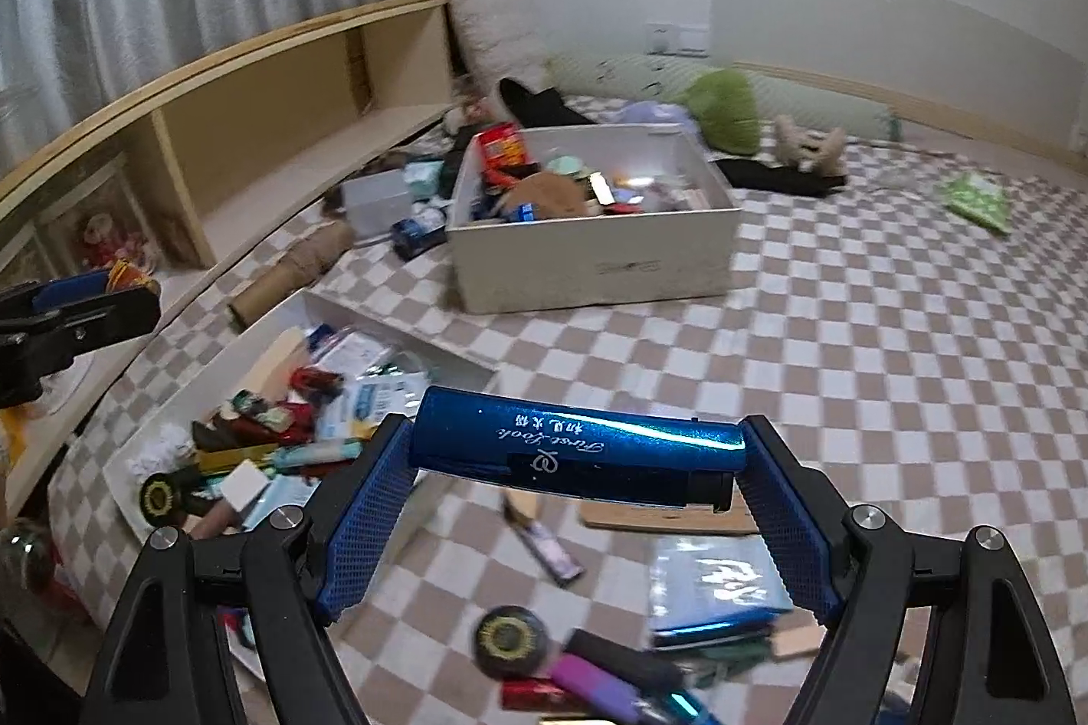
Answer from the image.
Q1. What gripper opening do I need for the blue lighter? Answer in cm. Leave out the unit.
A1. 2.0

Q2. The small white box at column 677, row 254 — depth? Answer in cm. Leave out the unit.
A2. 49.5

